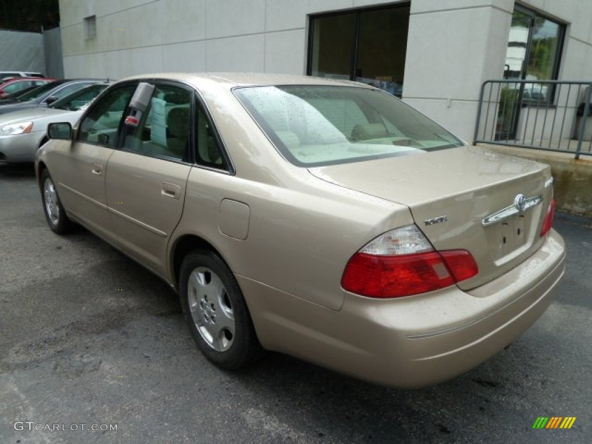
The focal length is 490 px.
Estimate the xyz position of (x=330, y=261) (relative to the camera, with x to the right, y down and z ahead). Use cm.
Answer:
(14, 16, 196)

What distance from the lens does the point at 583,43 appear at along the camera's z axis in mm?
9570

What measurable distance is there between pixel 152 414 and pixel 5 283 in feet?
7.28

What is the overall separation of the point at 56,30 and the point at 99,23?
690cm

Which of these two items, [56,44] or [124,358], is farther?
[56,44]

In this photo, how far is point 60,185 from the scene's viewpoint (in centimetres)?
450

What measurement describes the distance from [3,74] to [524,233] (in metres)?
20.1

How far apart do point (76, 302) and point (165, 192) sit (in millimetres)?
1311

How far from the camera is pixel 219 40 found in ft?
37.0

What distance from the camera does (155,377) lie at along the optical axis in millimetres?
2662

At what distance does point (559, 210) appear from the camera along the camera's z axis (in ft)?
20.2

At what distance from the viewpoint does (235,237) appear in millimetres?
2346

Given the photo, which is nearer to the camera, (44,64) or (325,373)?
(325,373)

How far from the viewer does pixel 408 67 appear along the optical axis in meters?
7.62

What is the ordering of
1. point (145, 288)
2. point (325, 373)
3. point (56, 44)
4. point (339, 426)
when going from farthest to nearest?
point (56, 44)
point (145, 288)
point (325, 373)
point (339, 426)

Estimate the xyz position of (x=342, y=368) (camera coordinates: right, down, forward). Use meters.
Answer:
(0.20, 0.62, 2.05)

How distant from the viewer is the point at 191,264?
9.06 ft

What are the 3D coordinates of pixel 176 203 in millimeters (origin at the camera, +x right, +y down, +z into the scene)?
(-679, -107, 2762)

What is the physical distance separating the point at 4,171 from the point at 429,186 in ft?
28.3

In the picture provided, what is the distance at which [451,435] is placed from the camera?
228 centimetres

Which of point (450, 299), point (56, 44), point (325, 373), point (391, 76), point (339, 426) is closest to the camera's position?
point (450, 299)

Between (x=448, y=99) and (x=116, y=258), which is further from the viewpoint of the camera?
(x=448, y=99)

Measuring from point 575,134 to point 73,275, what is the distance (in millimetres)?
9761
